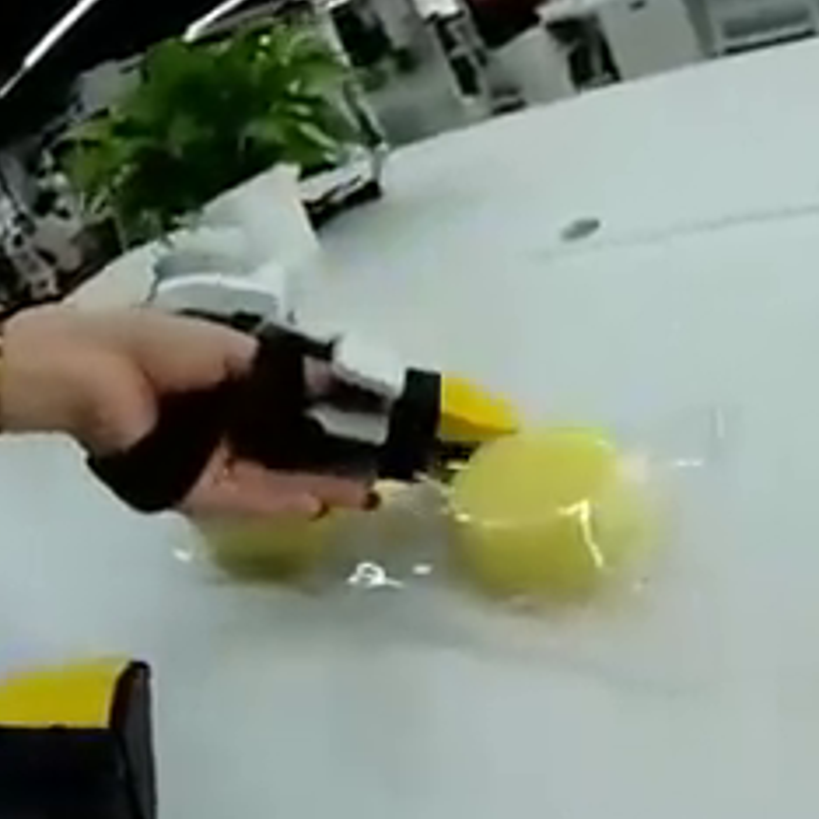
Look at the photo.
the round yellow silicone block seen at (x=547, y=505) width, estimated: 79 mm
farther item, the leafy green plant seen at (x=229, y=110) vs the round yellow silicone block seen at (x=547, y=505): the leafy green plant
Euclidean the leafy green plant seen at (x=229, y=110)–the round yellow silicone block seen at (x=547, y=505): 673 mm
